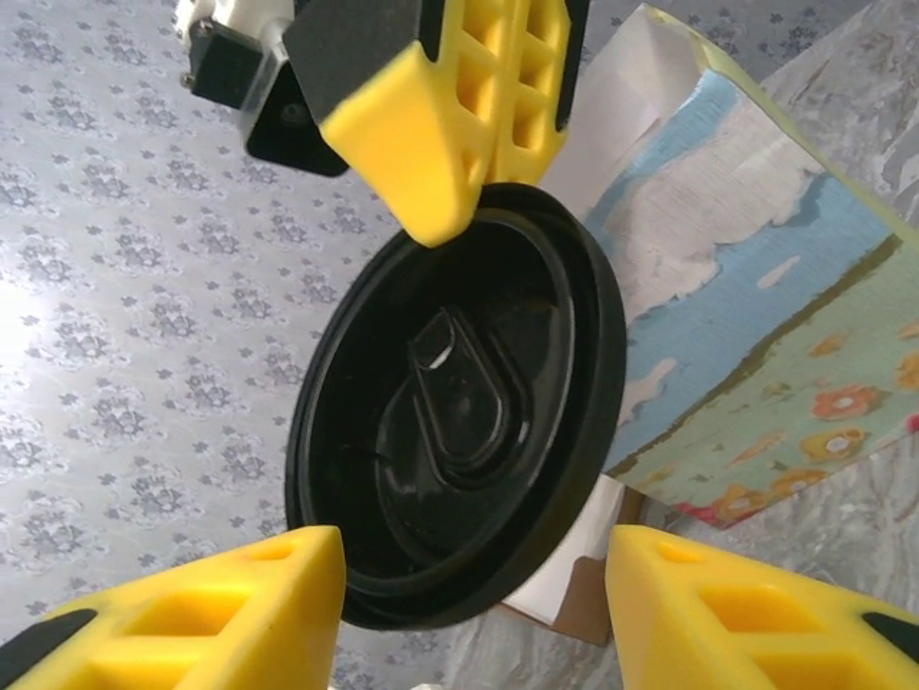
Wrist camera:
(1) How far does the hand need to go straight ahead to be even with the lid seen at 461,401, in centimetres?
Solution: About 3.6 cm.
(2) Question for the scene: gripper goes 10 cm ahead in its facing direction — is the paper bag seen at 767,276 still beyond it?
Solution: yes
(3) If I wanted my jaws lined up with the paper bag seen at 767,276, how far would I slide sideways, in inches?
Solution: For the paper bag seen at 767,276: 5.3 in to the right.
